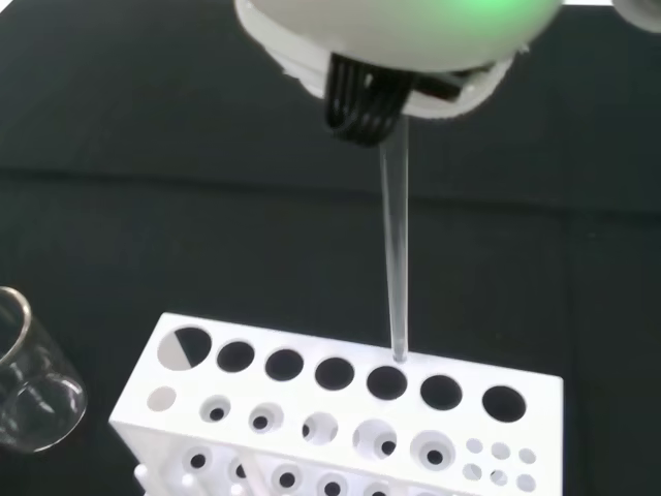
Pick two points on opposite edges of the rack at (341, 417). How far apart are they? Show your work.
True size ≈ 23.4 cm
Edges: (116, 404), (562, 404)
Size in the image = 562 - 116 = 446 px
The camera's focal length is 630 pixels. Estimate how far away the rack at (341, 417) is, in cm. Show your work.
Depth = focal length · true size / size in the image = 630 · 23.4 / 446 = 33.1 cm
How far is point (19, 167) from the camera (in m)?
0.620
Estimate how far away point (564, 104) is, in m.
0.624
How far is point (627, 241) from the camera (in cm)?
50.5
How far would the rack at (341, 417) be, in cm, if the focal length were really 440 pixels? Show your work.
Depth = focal length · true size / size in the image = 440 · 23.4 / 446 = 23.1 cm
